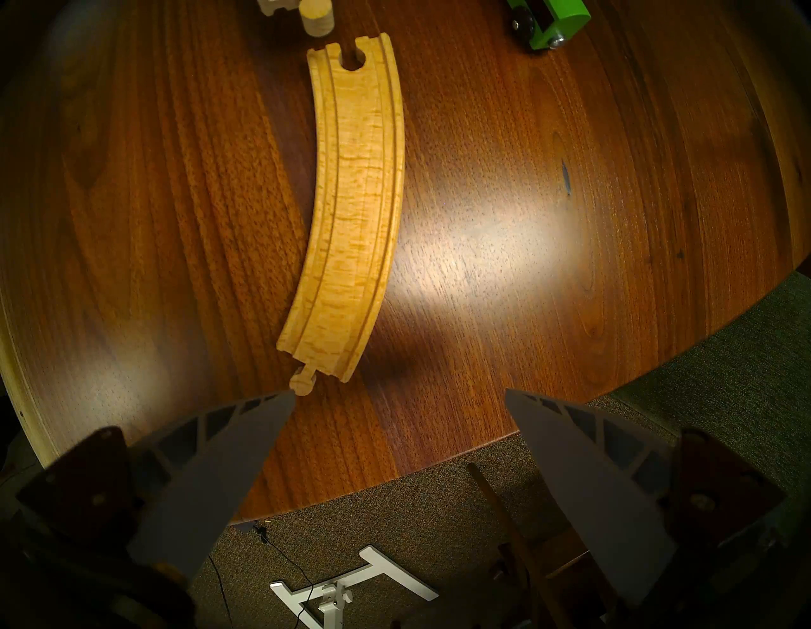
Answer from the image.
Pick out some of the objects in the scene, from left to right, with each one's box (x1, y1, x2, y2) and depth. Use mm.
- white metal stand: [270, 545, 438, 629], 1060 mm
- light wooden toy piece: [277, 33, 404, 395], 148 mm

